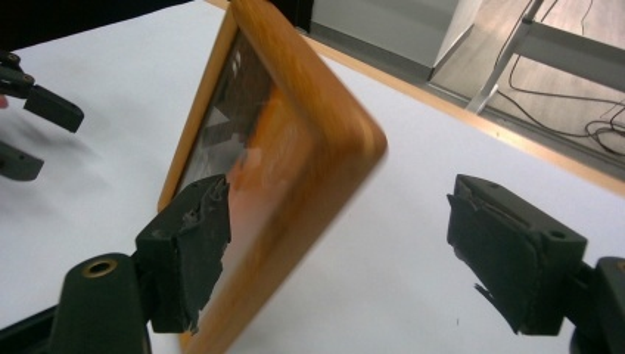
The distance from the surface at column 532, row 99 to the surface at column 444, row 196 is 1.833 metres.
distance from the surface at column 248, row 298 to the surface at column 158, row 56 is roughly 0.369 metres
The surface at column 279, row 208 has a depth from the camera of 0.117 metres.
